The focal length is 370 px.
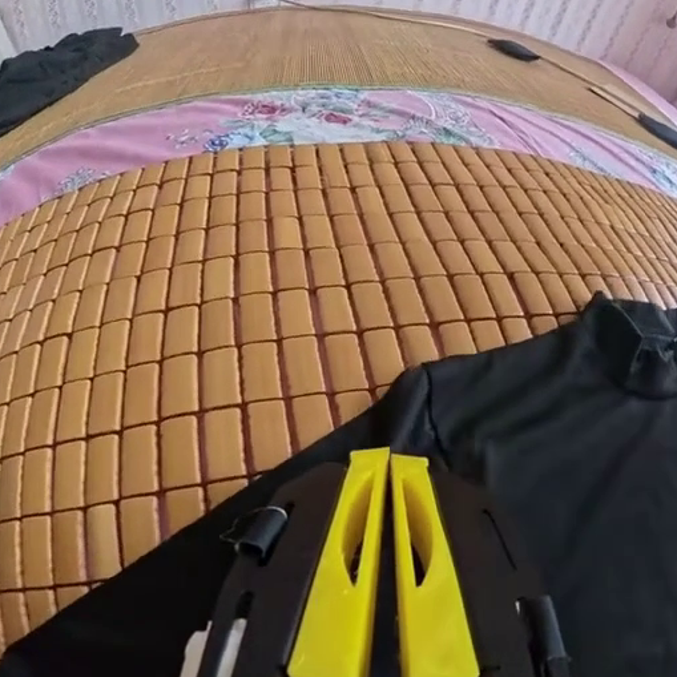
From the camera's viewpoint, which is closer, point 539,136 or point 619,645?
point 619,645

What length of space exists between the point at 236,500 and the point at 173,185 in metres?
0.316

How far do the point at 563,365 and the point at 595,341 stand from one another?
0.042 meters

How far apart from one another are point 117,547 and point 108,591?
0.025 metres

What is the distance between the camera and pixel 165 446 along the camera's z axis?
0.664 ft

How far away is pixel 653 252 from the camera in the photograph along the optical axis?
356 mm

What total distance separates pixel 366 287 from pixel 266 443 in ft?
0.433

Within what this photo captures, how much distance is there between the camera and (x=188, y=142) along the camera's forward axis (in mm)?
420

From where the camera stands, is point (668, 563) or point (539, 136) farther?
point (539, 136)

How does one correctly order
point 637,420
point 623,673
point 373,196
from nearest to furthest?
point 623,673 < point 637,420 < point 373,196

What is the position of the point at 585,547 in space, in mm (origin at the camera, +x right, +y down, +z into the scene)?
(155, 123, 174)

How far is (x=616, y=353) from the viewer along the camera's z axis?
9.51 inches

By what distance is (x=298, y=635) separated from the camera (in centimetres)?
5.6

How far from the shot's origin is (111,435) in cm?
20.6

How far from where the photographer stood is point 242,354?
0.239 meters

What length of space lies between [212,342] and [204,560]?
13.5cm

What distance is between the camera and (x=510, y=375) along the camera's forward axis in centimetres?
23.6

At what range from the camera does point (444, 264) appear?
0.973 ft

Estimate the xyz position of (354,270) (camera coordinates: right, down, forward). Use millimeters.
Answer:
(11, -51, 284)

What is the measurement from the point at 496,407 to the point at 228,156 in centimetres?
36.7

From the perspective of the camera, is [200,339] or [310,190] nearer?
[200,339]

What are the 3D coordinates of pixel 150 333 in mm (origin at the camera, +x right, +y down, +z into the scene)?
(-129, -10, 250)

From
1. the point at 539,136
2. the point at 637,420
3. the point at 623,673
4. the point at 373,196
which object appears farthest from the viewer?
the point at 539,136
